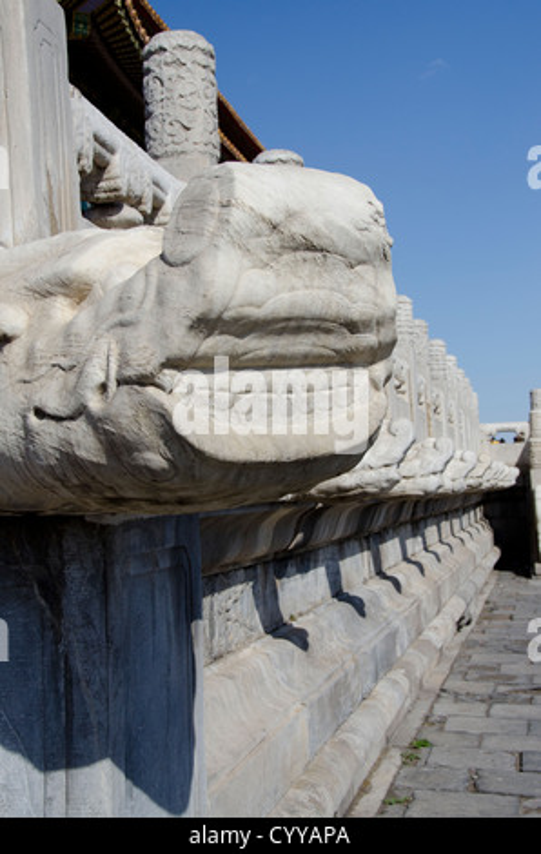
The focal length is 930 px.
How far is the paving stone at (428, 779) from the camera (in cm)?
407.8
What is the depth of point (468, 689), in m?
5.863
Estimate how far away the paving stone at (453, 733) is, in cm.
472.7
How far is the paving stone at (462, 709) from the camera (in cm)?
534.0
